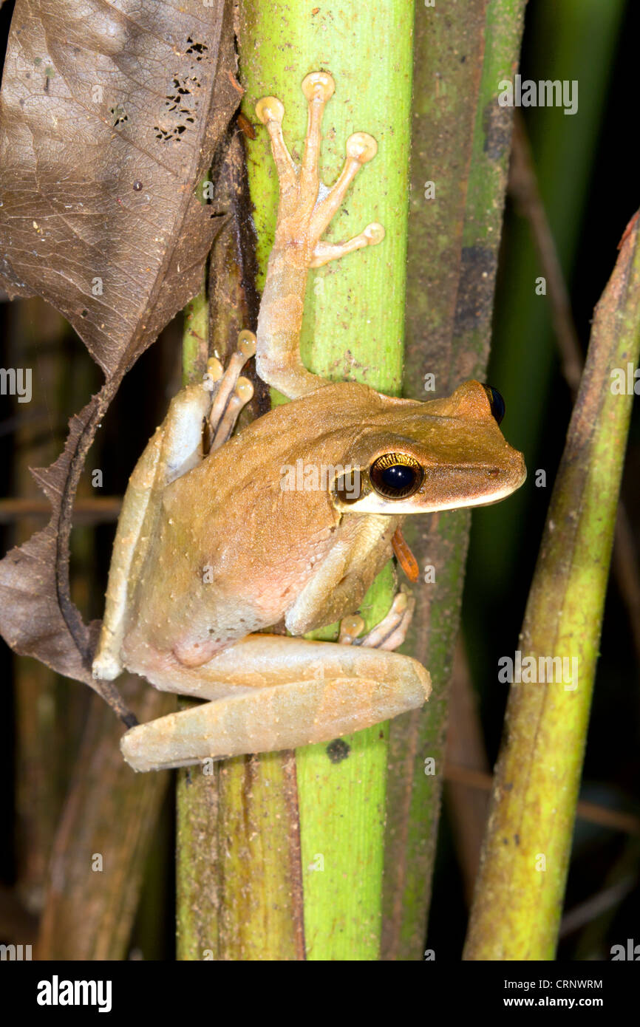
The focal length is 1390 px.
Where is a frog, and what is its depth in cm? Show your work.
Position in the image: (287, 513)
Opposite edges: (231, 753), (370, 137)
Size in pixels = √((370 - 231)² + (753 - 137)²) = 631 px
True size ≈ 5.8 cm
Distance = focal length × true size / size in pixels = 1390 × 5.8 / 631 = 12.8 cm
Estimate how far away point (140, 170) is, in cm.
11.2
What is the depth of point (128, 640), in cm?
13.6
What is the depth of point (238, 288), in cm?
11.8
